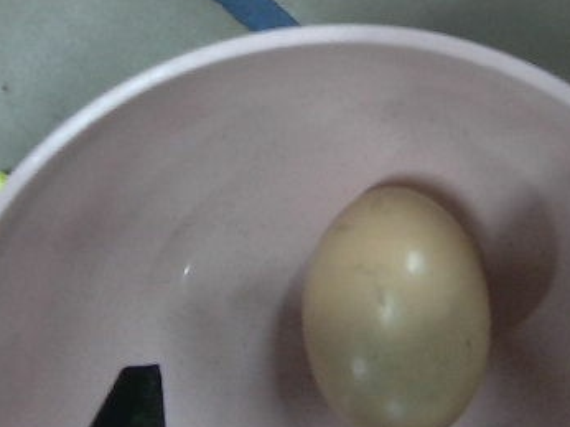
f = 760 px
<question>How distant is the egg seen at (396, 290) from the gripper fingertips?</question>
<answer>It measures 19 millimeters.</answer>
